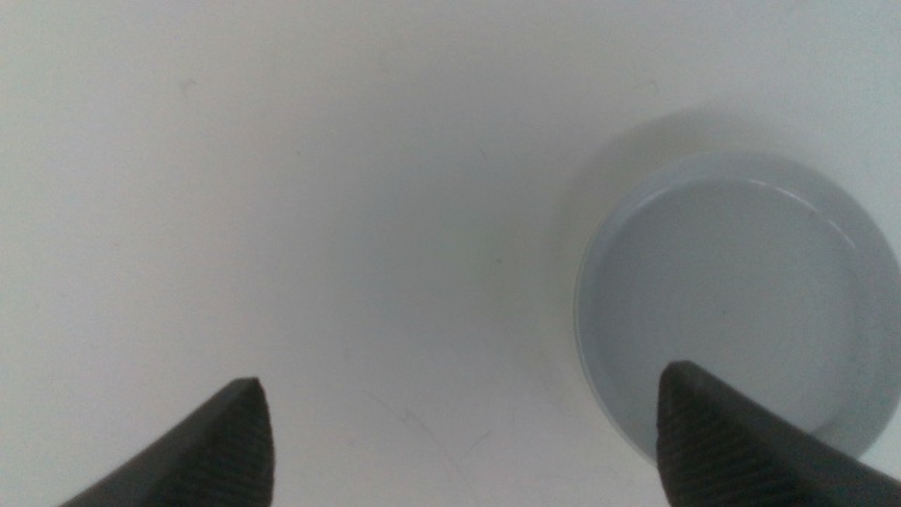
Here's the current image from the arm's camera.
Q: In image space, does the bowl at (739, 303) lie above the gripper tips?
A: yes
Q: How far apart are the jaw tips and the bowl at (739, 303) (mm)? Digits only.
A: 289
